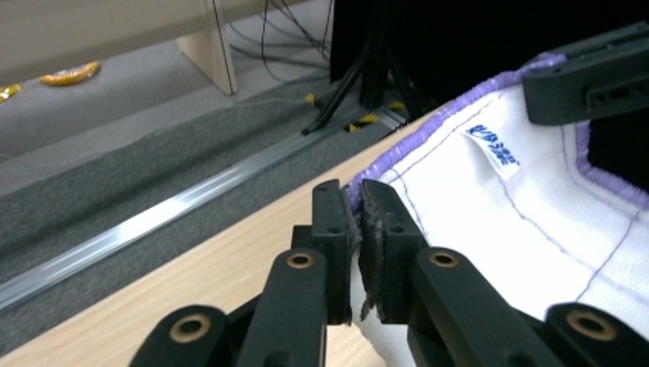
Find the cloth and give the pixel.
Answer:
(528, 199)

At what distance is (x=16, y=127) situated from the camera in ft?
4.457

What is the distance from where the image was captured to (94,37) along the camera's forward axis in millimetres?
1100

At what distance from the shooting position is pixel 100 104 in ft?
4.869

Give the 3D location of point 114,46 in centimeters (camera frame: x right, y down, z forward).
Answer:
(-73.8, -48.2, 115.5)

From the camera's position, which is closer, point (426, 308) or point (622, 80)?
point (426, 308)

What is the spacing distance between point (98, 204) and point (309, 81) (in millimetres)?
1050

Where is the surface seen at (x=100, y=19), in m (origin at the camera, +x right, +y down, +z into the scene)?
(-0.735, -0.541, 1.080)

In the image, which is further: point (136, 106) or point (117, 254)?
point (136, 106)

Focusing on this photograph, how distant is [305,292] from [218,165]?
4.192ft

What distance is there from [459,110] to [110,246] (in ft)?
3.759

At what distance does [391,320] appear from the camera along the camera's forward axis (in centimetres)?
7.9

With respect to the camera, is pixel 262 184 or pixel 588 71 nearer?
pixel 588 71

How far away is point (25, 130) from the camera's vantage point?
1352 millimetres

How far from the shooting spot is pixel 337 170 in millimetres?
415

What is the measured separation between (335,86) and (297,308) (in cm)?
147.9

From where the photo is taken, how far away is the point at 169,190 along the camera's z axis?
118.2 cm

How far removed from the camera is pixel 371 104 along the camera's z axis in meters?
1.475
